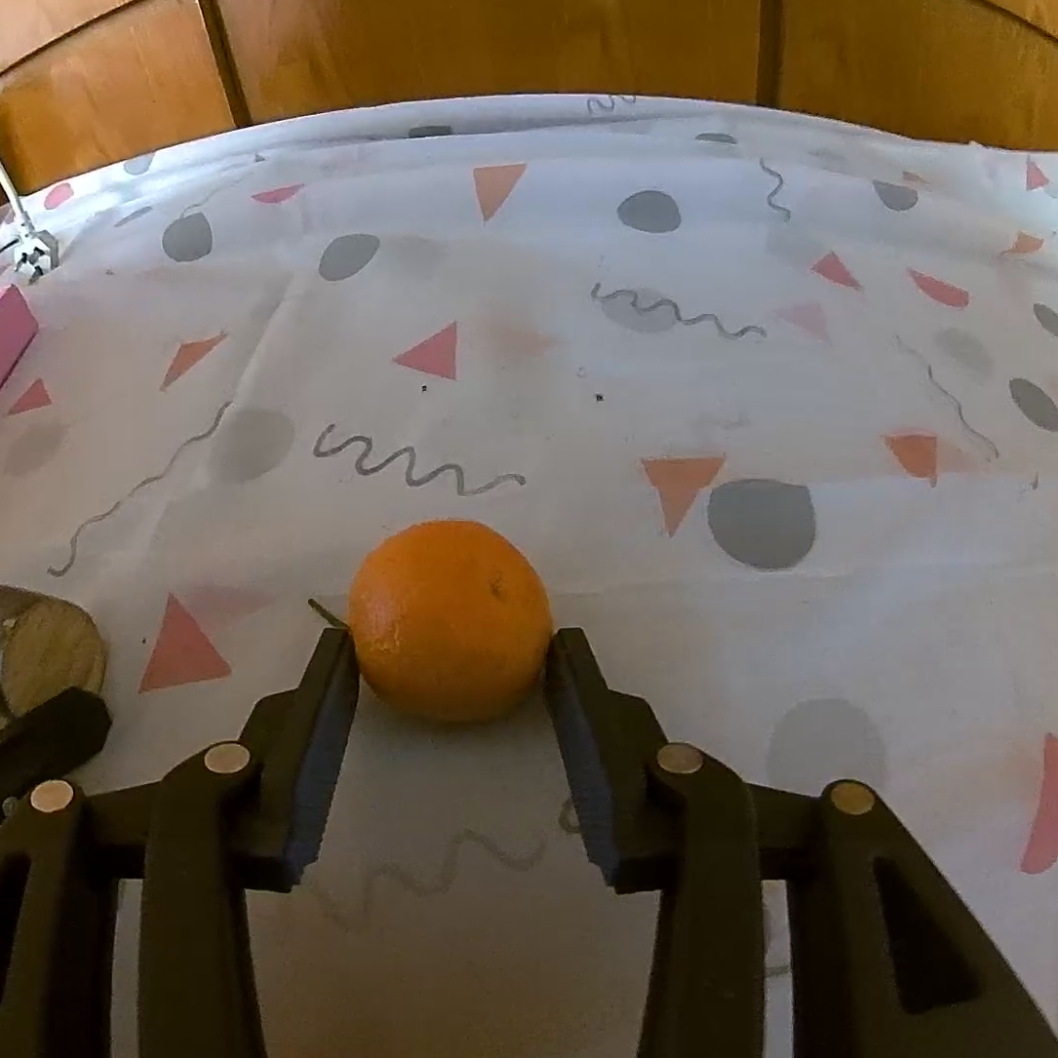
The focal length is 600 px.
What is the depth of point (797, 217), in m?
0.231
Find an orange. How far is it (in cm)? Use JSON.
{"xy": [450, 610], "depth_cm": 10.3}
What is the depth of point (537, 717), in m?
0.117
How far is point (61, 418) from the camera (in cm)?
20.7
